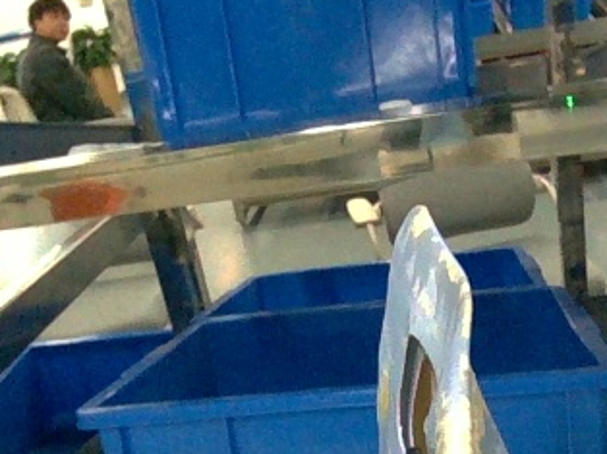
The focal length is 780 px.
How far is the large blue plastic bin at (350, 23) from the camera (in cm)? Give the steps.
Actual size ~ 32.5 cm
Edges: (146, 61), (467, 2)
Size in the image = sqrt((467 - 146)**2 + (61 - 2)**2) = 326 px
Depth = focal length * actual size / size in the image = 780 * 32.5 / 326 = 77.8 cm
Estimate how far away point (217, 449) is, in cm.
68.0
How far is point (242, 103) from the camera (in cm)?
78.1
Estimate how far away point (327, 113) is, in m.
0.771
